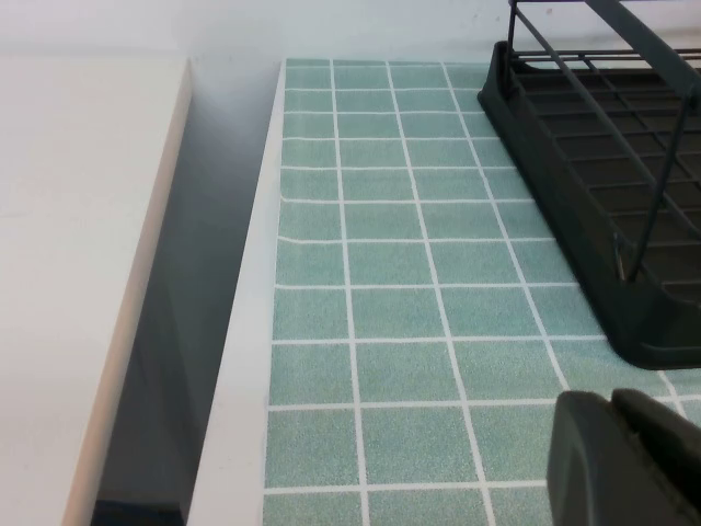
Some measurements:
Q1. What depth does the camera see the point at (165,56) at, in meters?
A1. 0.58 meters

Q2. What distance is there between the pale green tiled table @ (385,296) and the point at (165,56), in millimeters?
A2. 350 millimeters

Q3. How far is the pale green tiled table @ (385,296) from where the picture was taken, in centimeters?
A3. 36 centimeters

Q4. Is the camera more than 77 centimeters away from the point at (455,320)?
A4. no

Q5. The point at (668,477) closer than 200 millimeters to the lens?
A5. yes

